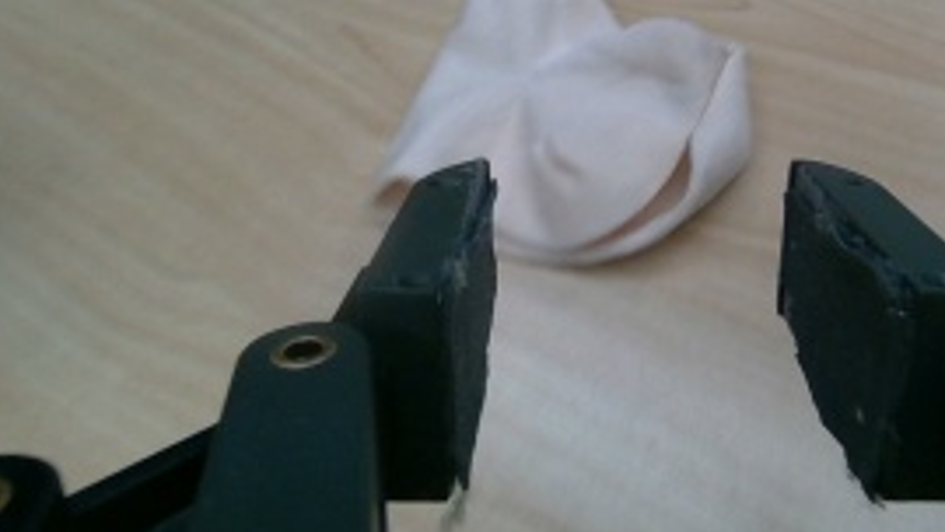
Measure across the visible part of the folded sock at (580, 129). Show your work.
Actual size ≈ 7.1 cm
Opposite edges: (517, 257), (632, 25)
Size in pixels = √((632 - 517)² + (257 - 25)²) = 259 px
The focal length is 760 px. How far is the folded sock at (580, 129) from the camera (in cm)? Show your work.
Distance from the camera = focal length · actual size / size in pixels = 760 · 7.1 / 259 = 20.8 cm
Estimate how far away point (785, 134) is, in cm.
20.4
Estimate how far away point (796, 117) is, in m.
0.21
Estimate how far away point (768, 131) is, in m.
0.21
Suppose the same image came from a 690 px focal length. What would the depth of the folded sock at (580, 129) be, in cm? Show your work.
Distance from the camera = focal length · actual size / size in pixels = 690 · 7.1 / 259 = 18.9 cm
